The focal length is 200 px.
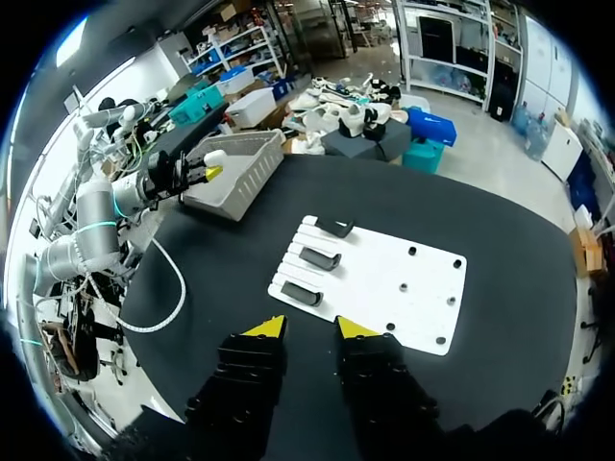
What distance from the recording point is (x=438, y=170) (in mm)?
1258

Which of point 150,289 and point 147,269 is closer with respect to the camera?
point 150,289

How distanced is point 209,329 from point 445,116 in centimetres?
262.2

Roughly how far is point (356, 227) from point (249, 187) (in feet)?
0.813

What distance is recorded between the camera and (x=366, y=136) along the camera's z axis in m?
0.656

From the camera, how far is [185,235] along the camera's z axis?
464 millimetres

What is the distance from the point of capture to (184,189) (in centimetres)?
36.4

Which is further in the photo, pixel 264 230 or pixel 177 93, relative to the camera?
pixel 177 93

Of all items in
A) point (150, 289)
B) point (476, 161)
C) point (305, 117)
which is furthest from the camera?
point (476, 161)

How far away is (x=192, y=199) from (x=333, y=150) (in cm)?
52.5

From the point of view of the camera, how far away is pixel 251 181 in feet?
1.388

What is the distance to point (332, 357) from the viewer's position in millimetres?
258

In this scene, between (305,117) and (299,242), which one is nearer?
(299,242)

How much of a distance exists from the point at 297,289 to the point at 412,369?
20.9 centimetres

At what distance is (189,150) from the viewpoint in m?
1.018

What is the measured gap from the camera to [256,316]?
315 millimetres

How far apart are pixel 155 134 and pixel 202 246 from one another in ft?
6.285

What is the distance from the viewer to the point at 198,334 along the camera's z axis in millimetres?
323

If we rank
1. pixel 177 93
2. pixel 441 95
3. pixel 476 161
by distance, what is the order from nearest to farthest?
pixel 476 161 < pixel 441 95 < pixel 177 93

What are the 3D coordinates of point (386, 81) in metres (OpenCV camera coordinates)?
(1.153, -2.466, 2.236)

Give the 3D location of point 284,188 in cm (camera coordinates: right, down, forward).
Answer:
(-6.0, -11.8, 44.2)

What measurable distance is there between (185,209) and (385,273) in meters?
0.563

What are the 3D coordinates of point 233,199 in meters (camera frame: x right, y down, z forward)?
(-0.161, -0.086, 0.386)
